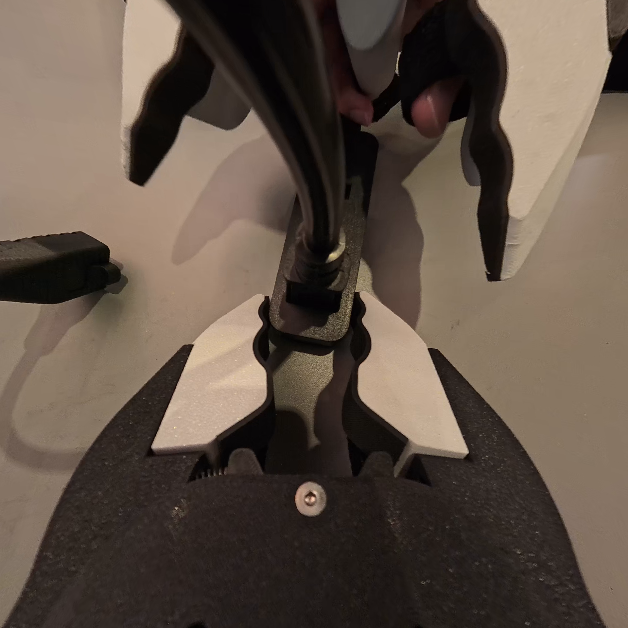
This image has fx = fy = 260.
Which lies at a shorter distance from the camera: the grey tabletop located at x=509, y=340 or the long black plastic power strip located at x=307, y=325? The long black plastic power strip, I think.
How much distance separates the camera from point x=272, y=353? The camera is 5.6 in from point x=272, y=353.
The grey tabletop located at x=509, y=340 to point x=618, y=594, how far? Looks like 4.6 in.
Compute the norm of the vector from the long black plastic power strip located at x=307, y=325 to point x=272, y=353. That's roughly 1.3 in.
